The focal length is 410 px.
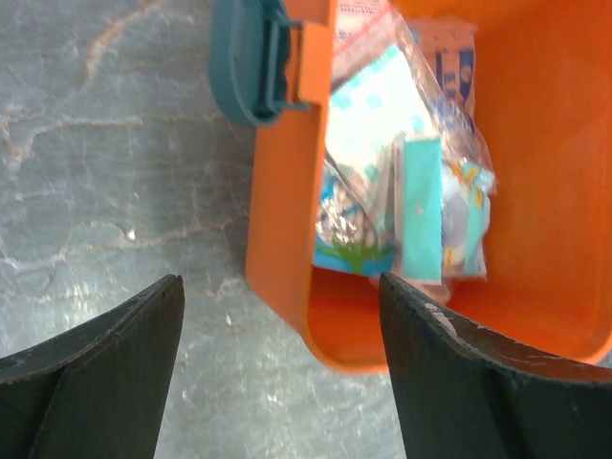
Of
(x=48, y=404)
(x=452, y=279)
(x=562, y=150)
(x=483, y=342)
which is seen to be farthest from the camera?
(x=452, y=279)

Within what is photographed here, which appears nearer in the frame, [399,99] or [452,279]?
[399,99]

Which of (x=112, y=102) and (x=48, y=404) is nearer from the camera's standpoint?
(x=48, y=404)

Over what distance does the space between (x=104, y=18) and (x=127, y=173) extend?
9.0 centimetres

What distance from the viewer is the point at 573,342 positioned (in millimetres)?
199

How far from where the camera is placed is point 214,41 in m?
0.122

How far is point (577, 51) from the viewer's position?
0.733 feet

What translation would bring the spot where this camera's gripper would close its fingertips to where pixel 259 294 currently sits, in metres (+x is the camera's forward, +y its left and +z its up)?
(0.076, 0.016, -0.016)

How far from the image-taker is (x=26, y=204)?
22.0 centimetres

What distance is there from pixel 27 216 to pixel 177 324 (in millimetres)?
146

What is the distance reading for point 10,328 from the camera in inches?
8.60

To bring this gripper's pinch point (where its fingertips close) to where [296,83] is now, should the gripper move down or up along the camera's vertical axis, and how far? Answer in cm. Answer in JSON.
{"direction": "up", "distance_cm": 6.9}

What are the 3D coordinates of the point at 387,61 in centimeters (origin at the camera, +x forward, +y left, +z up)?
(22.3, -4.3, 9.0)

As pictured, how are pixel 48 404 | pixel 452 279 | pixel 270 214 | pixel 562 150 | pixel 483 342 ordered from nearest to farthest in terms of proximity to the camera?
1. pixel 48 404
2. pixel 483 342
3. pixel 270 214
4. pixel 562 150
5. pixel 452 279

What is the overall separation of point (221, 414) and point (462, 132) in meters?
0.231

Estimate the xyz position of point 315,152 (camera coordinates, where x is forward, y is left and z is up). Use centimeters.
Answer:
(14.5, -0.3, 2.7)

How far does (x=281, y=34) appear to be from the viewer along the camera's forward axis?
5.67 inches

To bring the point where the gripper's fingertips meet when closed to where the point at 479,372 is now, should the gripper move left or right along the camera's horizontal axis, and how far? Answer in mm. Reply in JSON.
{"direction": "right", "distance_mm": 39}

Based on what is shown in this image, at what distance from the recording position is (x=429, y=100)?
0.793ft

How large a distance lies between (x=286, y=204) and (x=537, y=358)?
11.6 centimetres

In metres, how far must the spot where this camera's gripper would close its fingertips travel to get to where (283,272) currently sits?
0.024

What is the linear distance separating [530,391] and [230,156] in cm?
22.4

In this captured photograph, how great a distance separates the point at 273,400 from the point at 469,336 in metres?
0.210

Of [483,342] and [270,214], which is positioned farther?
[270,214]

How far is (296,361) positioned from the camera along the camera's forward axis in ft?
0.903

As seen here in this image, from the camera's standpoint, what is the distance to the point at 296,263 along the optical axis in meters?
0.153

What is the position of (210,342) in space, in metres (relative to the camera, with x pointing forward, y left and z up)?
(0.256, 0.060, -0.071)
